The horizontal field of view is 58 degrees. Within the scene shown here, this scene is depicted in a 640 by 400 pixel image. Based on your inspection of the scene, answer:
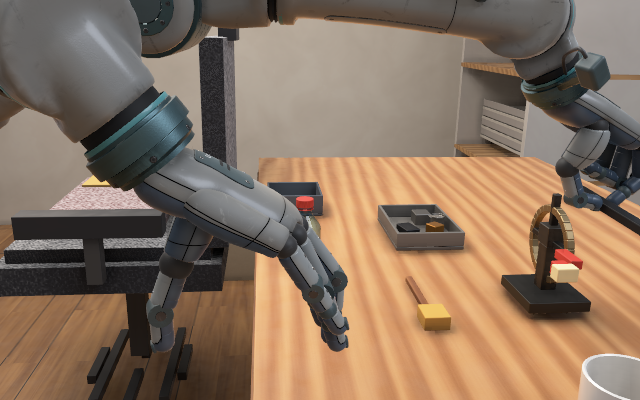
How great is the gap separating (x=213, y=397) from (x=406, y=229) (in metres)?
1.058

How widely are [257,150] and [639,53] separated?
2.089 m

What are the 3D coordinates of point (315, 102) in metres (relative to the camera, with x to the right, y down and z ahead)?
(-0.027, -0.592, 3.488)

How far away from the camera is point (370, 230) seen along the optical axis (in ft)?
4.200

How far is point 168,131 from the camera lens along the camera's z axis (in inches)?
12.32

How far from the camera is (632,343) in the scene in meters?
0.827

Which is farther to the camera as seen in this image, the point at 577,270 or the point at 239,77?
the point at 239,77

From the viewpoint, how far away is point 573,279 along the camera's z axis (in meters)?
0.770

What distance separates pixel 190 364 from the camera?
82.16 inches

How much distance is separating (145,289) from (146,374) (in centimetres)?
61.5

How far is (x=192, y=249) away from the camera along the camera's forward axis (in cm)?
37.1

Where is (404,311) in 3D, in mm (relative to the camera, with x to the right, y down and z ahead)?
(134, 177, 910)

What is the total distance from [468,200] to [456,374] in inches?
33.19

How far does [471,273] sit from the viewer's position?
1.060 meters

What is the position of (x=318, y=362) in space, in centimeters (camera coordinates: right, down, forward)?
(-0.2, 21.6, 76.5)

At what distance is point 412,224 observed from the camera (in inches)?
48.75

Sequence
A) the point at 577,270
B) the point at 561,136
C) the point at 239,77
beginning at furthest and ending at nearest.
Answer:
the point at 239,77 > the point at 561,136 > the point at 577,270

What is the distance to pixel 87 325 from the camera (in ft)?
7.699

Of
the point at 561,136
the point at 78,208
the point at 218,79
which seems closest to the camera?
the point at 218,79

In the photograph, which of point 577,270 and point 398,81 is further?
point 398,81

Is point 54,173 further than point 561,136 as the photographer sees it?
Yes

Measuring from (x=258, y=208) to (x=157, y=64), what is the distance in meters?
3.232

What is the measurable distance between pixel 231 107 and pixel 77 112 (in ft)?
4.892
